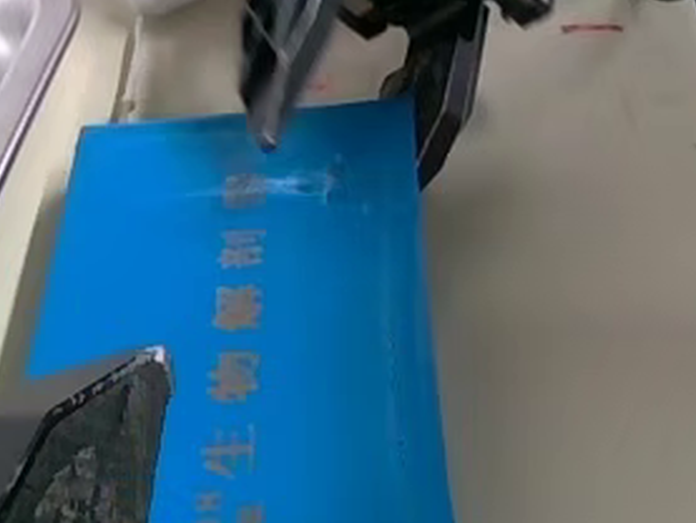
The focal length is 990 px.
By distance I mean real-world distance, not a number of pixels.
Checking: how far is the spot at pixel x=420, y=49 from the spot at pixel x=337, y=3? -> They're about 3.8 cm apart.
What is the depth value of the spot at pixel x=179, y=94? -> Roughly 30.7 cm from the viewpoint.
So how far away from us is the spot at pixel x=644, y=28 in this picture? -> Estimated at 31.5 cm.
